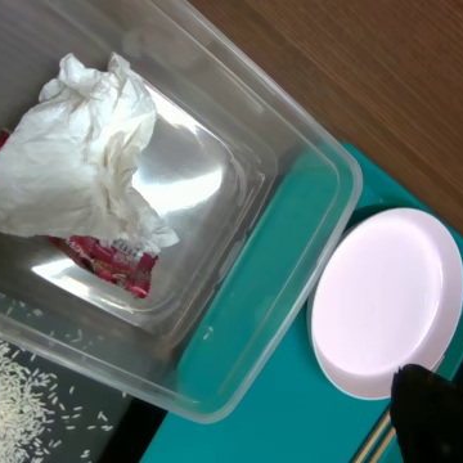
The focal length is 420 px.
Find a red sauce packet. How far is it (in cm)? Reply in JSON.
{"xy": [117, 263], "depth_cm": 27.5}
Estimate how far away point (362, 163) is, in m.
0.376
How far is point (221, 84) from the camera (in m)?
0.301
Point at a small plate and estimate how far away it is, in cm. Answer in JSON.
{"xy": [386, 302], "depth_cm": 41.6}
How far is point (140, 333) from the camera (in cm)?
33.6
